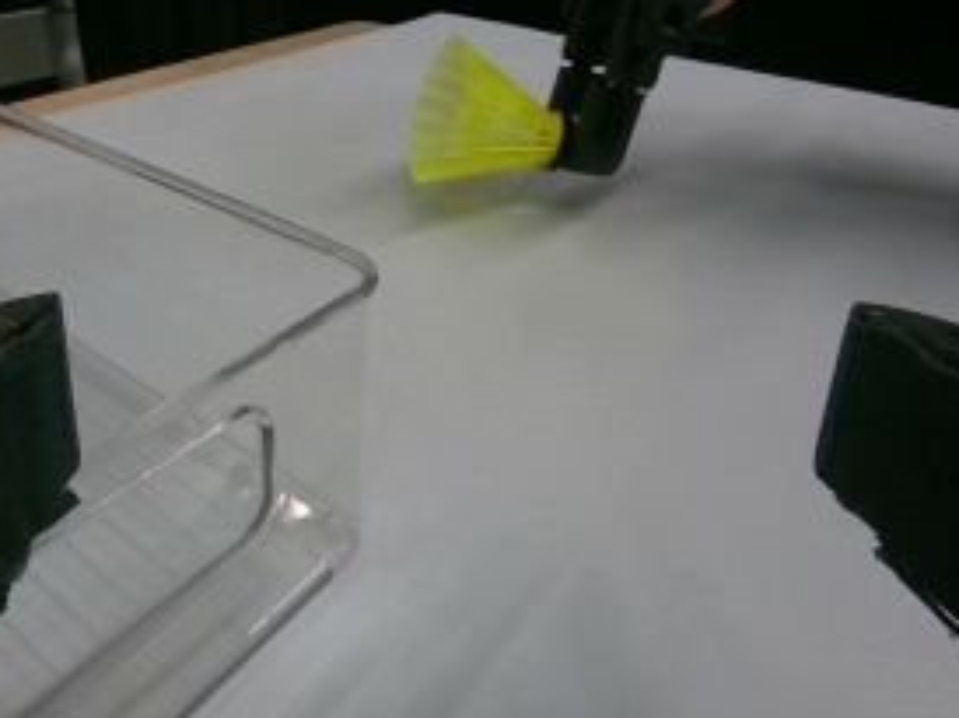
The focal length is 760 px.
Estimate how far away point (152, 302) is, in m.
0.212
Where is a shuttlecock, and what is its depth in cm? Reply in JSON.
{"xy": [484, 131], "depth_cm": 33.0}
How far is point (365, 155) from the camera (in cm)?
41.0
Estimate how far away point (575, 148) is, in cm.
33.4
